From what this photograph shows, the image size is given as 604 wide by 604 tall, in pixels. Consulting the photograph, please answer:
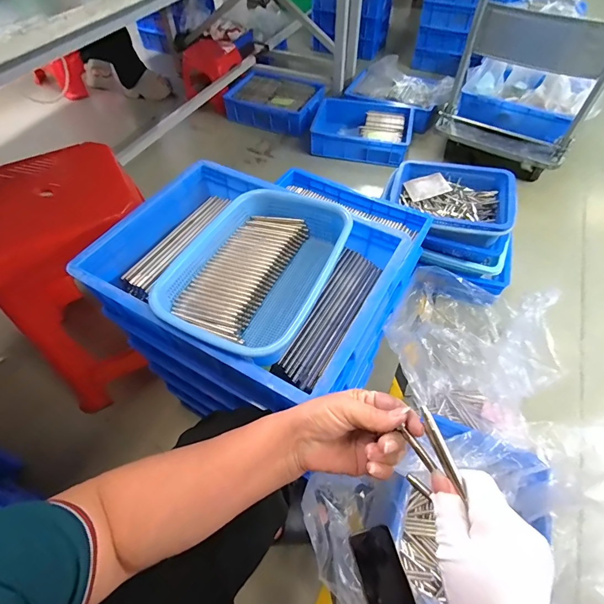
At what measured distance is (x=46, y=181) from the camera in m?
0.674

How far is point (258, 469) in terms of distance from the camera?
1.092ft

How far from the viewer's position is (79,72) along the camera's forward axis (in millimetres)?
1601

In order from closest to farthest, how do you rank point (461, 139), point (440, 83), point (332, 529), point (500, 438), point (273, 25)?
point (500, 438)
point (332, 529)
point (461, 139)
point (440, 83)
point (273, 25)

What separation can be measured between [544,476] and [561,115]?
1165mm

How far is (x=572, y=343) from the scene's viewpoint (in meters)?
0.952

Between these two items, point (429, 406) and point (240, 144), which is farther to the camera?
point (240, 144)

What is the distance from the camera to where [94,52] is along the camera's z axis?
1548 mm

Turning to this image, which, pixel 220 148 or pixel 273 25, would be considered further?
pixel 273 25

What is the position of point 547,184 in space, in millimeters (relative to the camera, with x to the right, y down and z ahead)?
(971, -463, 1412)

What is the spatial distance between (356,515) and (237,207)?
614 mm

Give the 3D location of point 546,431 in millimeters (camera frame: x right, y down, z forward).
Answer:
(382, 202, 558)

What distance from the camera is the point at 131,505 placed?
31.8cm

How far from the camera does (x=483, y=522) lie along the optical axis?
26.5 centimetres

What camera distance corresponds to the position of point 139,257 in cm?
59.1

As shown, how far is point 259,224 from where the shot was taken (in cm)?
59.7

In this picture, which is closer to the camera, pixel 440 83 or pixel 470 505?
pixel 470 505

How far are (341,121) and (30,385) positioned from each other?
1.522 metres

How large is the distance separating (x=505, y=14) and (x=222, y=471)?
138.2 cm

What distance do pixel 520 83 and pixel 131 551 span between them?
1.726 meters

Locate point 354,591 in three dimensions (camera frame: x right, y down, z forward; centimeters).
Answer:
(8.7, 48.5, 59.9)

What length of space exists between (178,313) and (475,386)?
73.1 centimetres

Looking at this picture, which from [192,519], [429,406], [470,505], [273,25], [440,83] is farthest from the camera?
[273,25]
